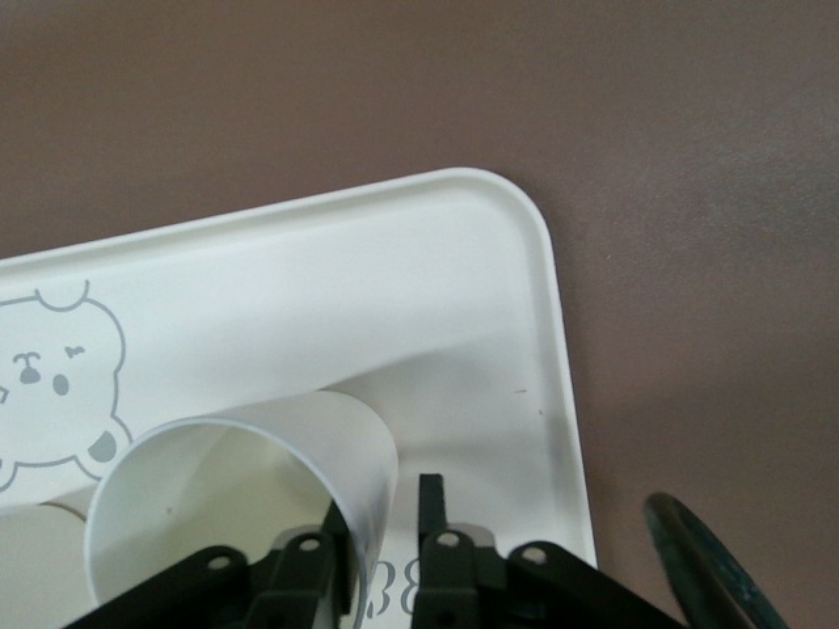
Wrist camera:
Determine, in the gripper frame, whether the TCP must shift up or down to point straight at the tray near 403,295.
It's up.

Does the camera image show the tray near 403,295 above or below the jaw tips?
The tray near 403,295 appears above the jaw tips in the camera image.

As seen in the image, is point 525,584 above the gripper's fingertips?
No.

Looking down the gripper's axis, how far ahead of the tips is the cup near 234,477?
24 mm forward.

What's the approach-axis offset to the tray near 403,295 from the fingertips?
Something like 41 mm.

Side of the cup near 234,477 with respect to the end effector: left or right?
For the cup near 234,477, it's left.

